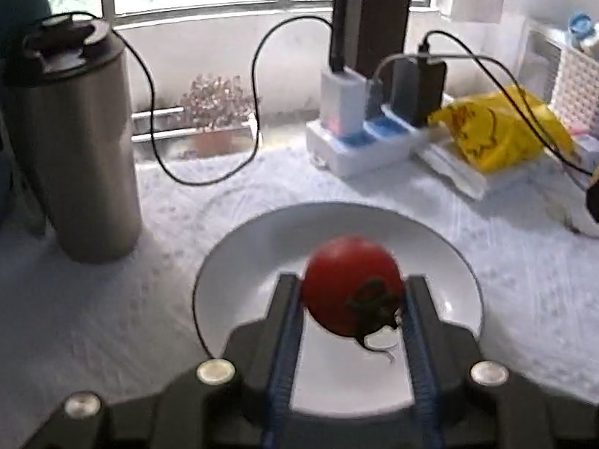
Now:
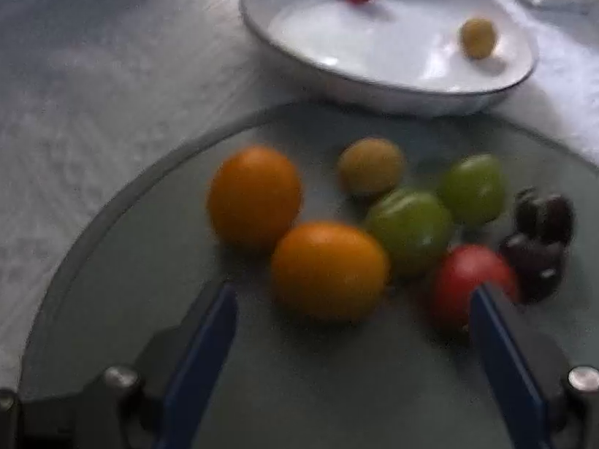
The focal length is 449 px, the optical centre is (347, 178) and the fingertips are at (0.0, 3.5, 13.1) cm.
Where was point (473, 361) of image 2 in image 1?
out of view
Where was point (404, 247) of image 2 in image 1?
out of view
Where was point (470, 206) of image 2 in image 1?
out of view
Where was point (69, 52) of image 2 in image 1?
[49, 366]
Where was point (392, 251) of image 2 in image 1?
out of view
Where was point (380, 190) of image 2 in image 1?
out of view
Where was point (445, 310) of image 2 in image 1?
out of view
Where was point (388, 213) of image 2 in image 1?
out of view
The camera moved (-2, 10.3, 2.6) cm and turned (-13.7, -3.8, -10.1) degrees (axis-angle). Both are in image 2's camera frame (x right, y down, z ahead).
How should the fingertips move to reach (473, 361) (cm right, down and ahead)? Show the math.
Match in image 1: out of view, so can't triangulate
Depth: about 14.7 cm
Right of the camera: about 4.5 cm
Down from the camera: about 6.6 cm
Offset = (right, down, depth) - fingertips = (4.5, 6.6, 14.7) - (0.0, 3.5, 13.1) = (4.5, 3.1, 1.6) cm
Would the fingertips close on that exact spot? no
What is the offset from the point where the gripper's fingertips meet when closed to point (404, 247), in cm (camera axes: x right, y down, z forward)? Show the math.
Match in image 1: out of view, so can't triangulate
Depth: about 15.2 cm
Right of the camera = (x - centre x) * depth / focal length = (404 - 347) * 15.2 / 449 = 1.9 cm
Down from the camera = (y - centre y) * depth / focal length = (247 - 178) * 15.2 / 449 = 2.3 cm
Offset = (right, down, depth) - fingertips = (1.9, 2.3, 15.2) - (0.0, 3.5, 13.1) = (1.9, -1.2, 2.1) cm
Would the fingertips close on that exact spot? no
